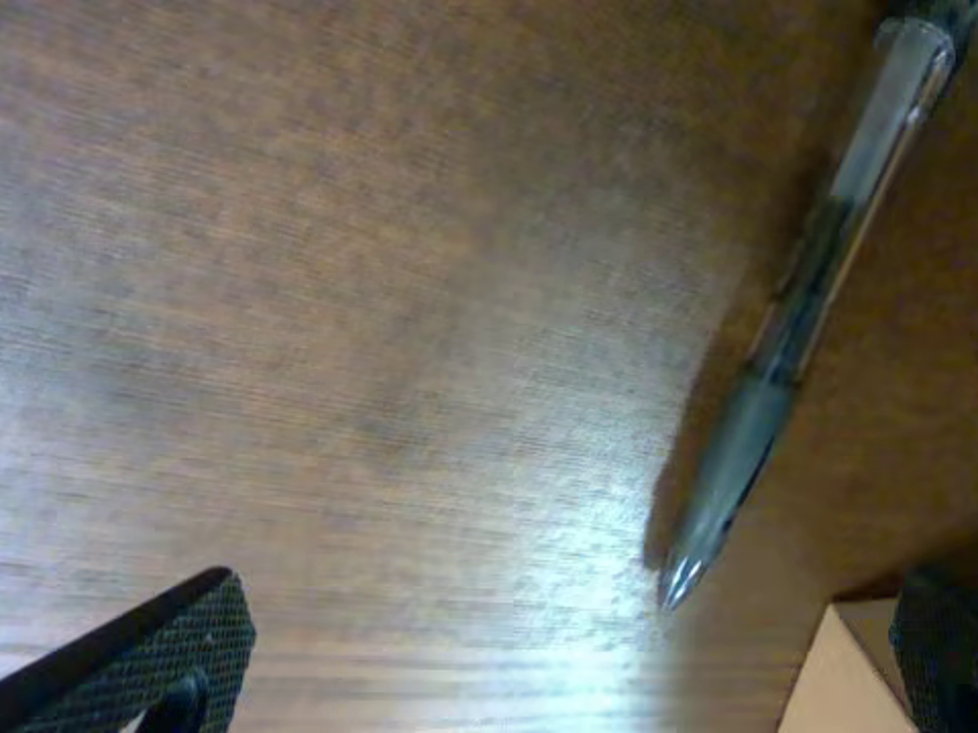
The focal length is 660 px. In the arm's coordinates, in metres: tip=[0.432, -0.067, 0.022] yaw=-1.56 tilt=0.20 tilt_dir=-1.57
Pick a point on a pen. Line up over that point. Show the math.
Pen: pixel (767, 393)
Going straight down, the gripper lands at: (541, 470)
Gap right in the picture ≈ 0.039 m
Gap up in the picture ≈ 0.018 m
Picture right, in the arm's axes = (cos(yaw), sin(yaw)) = (cos(-1.56), sin(-1.56)) = (0.011, -1.000)
Picture up, in the arm's axes = (-sin(yaw), cos(yaw)) = (1.000, 0.011)
Move = gap right × picture right + gap up × picture up = 0.039 × (0.011, -1.000) + 0.018 × (1.000, 0.011) = (0.018, -0.039) m
New position = tip + move = (0.432, -0.067) + (0.018, -0.039) = (0.450, -0.106) m
Distance to move = √(0.018² + (-0.039)²) = 0.043 m
Lined up before moving (within 0.02 m)? 0.043 ≥ 0.02, so no
